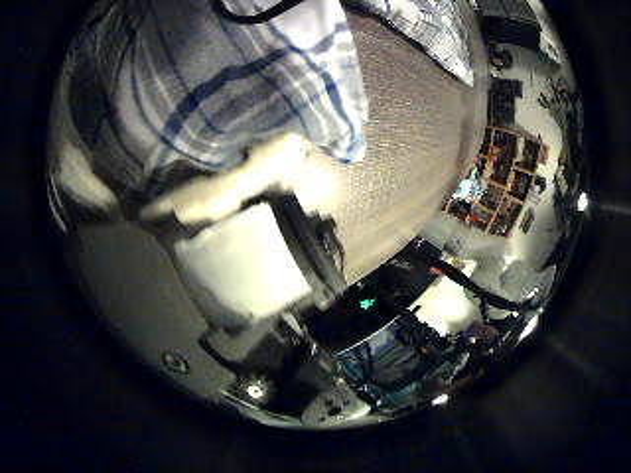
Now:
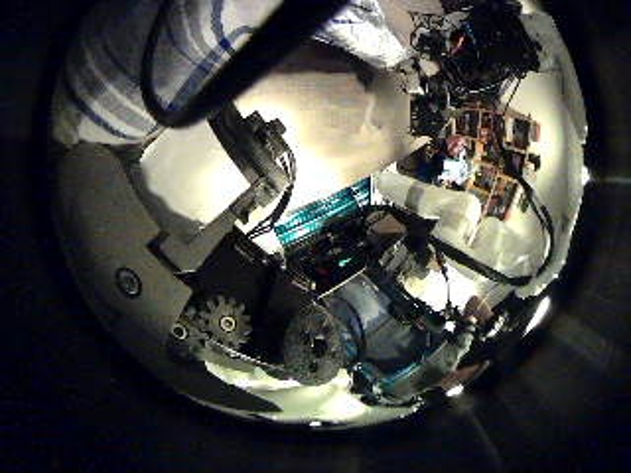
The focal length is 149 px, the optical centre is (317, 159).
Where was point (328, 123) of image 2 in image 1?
[417, 174]
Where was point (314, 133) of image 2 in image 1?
[399, 194]
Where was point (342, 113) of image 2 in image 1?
[431, 156]
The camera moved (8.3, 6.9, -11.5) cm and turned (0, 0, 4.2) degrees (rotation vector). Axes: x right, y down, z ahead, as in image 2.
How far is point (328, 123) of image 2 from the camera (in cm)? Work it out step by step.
Match in image 1: (417, 174)
Lens distortion: too large to triangulate
Depth by eye ≈ 24.6 cm
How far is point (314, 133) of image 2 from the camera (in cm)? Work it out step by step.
Match in image 1: (399, 194)
Lens distortion: too large to triangulate
Depth by eye ≈ 23.9 cm
